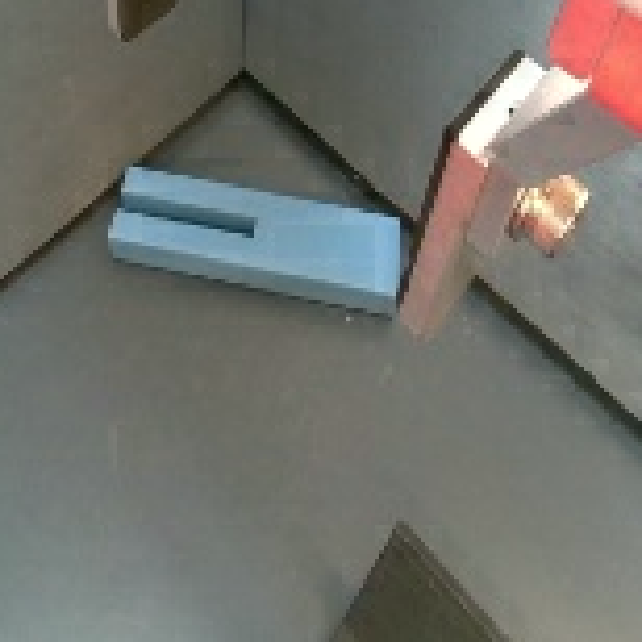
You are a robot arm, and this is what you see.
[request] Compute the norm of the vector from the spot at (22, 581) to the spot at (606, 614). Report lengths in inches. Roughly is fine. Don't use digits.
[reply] ten inches
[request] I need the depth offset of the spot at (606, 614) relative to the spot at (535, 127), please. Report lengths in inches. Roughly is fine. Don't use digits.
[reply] eight inches
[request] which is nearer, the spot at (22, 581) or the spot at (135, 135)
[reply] the spot at (22, 581)
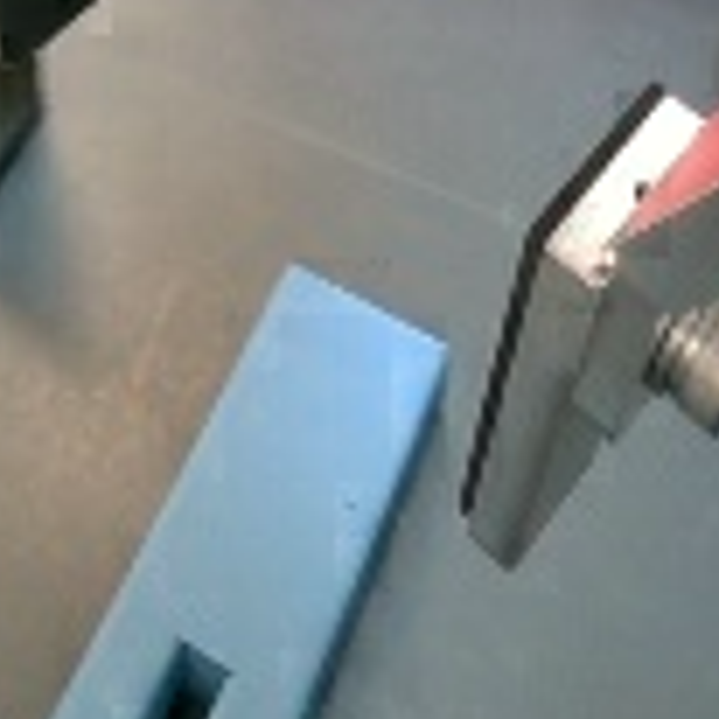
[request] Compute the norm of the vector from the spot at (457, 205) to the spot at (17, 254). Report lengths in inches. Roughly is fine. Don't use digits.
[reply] four inches
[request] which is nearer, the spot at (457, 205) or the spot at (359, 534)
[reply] the spot at (359, 534)
